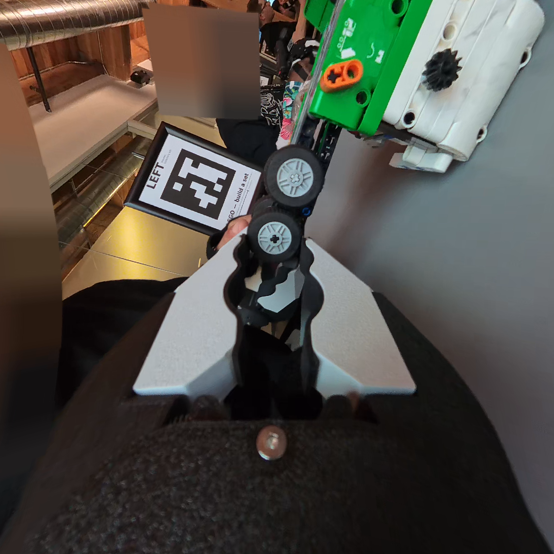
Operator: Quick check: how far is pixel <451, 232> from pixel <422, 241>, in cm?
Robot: I'd say 1.9 centimeters.
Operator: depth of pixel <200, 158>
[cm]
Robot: It's about 66.4 centimeters away.
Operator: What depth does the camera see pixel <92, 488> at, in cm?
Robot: Pixel <92, 488> sits about 4.5 centimeters away.
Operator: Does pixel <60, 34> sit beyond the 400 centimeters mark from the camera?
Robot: no
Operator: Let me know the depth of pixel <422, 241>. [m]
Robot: I'd estimate 0.148 meters.
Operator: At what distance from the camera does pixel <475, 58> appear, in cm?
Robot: Estimated at 10.7 centimeters.
